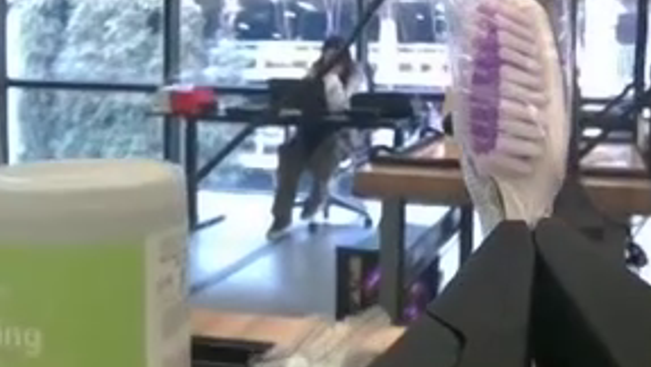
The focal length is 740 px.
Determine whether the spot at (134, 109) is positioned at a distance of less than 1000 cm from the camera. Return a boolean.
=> true
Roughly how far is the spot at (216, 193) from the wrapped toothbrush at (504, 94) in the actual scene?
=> 451 cm
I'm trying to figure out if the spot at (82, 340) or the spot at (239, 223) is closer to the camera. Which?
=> the spot at (82, 340)
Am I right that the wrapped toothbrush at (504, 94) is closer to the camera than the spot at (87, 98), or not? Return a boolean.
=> true
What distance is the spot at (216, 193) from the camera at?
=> 458 cm
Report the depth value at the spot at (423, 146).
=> 220 cm
